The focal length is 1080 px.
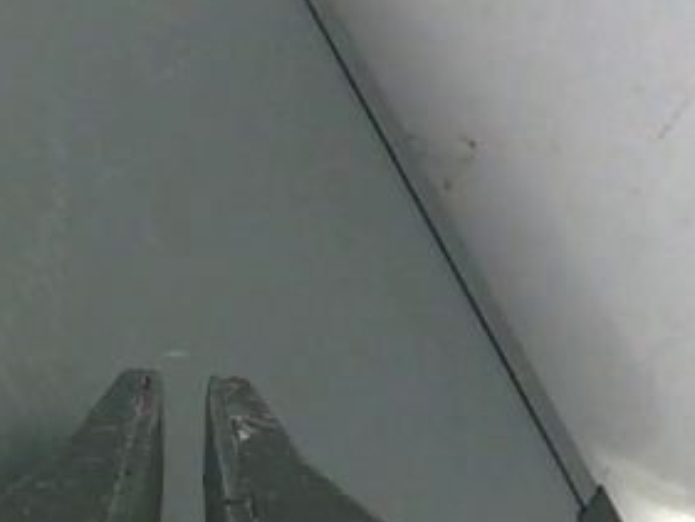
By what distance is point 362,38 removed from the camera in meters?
0.314

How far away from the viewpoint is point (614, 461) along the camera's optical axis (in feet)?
1.034

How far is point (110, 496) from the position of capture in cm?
9.6

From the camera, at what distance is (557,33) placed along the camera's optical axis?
271 millimetres

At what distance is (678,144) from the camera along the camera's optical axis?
0.262 meters

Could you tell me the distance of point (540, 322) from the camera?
0.313 meters

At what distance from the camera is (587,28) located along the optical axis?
0.265 m

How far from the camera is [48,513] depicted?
0.089 m

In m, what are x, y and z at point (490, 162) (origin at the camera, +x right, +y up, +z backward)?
(0.038, 0.027, -0.302)

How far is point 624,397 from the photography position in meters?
0.303

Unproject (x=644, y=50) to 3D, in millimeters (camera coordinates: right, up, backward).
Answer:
(67, 49, -258)
